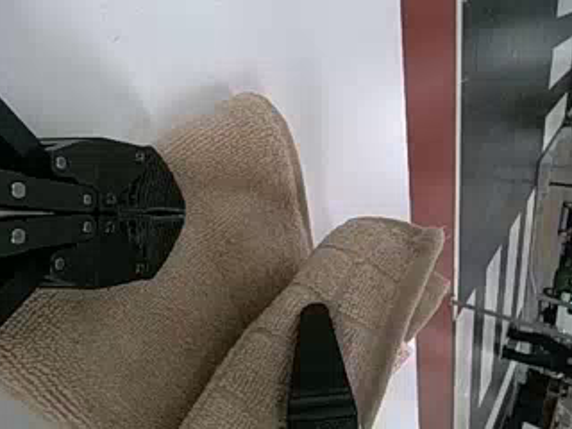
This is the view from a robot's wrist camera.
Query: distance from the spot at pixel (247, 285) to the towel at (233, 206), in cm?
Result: roughly 5.1 cm
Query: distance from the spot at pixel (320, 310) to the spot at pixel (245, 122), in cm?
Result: roughly 11.0 cm
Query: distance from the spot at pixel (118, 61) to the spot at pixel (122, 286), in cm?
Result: roughly 10.6 cm
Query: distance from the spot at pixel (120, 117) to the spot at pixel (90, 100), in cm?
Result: roughly 1.5 cm
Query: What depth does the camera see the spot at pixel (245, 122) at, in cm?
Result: That's 21.5 cm.
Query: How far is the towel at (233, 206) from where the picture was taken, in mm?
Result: That's 225 mm.
